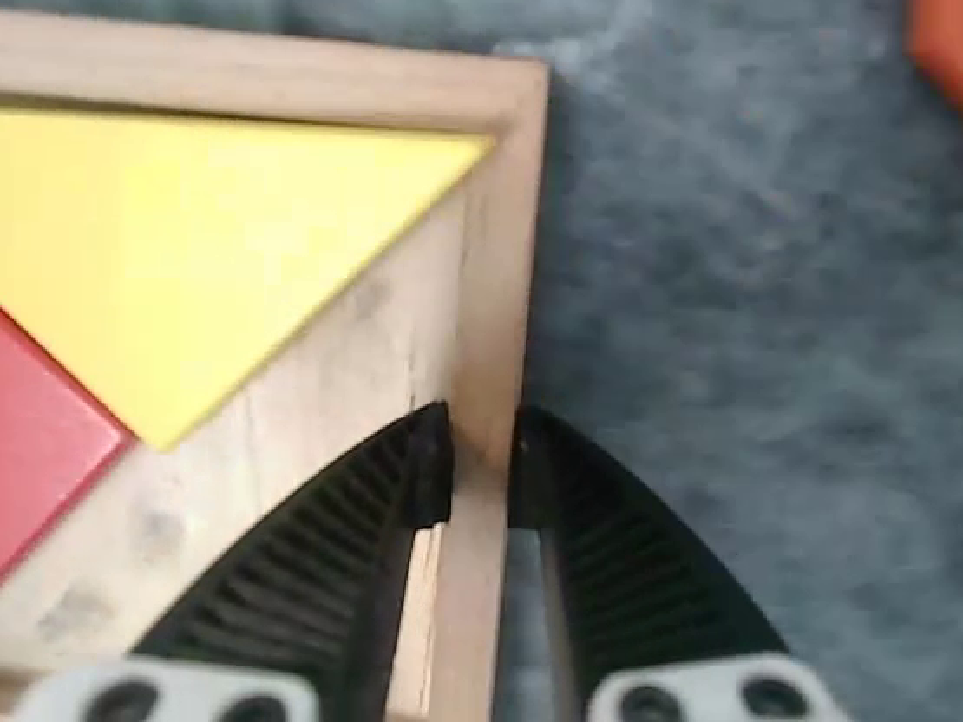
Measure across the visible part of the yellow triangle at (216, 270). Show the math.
Real size ≈ 4.4 cm
Endpoints: (208, 415), (225, 118)
Size in pixels = sqrt((225 - 208)^2 + (415 - 118)^2) = 297 px
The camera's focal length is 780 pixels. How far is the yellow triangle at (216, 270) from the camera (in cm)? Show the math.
Depth = focal length * real size / size in pixels = 780 * 4.4 / 297 = 11.6 cm
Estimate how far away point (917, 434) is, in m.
0.124
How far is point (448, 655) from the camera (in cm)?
12.7
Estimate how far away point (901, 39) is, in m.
0.110
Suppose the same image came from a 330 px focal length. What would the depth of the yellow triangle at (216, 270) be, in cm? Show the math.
Depth = focal length * real size / size in pixels = 330 * 4.4 / 297 = 4.9 cm
